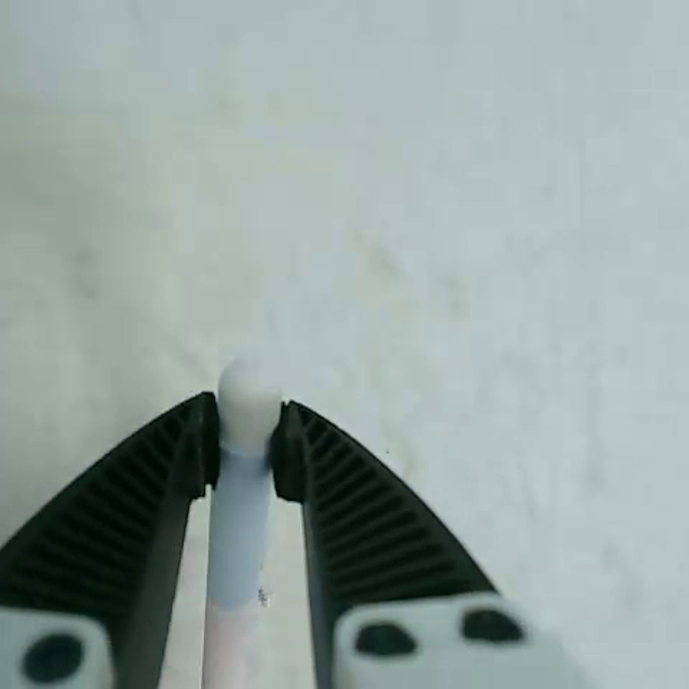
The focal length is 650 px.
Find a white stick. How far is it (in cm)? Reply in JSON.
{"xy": [250, 398], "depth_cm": 13.2}
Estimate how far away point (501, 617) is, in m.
0.08
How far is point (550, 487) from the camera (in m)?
0.22
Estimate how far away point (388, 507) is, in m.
0.10
